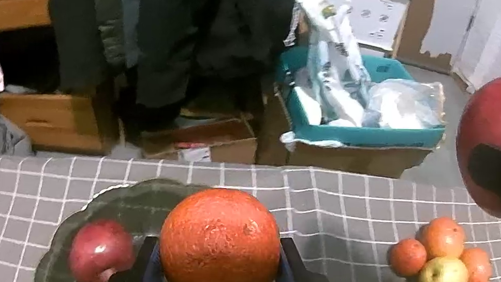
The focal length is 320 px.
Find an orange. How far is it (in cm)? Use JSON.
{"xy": [219, 244], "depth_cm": 9.5}
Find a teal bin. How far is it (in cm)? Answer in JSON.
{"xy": [380, 69], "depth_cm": 72.9}
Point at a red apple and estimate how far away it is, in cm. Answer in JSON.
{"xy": [102, 251], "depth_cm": 27.8}
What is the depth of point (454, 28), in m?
1.363
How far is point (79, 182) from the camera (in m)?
0.386
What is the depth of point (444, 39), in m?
1.429
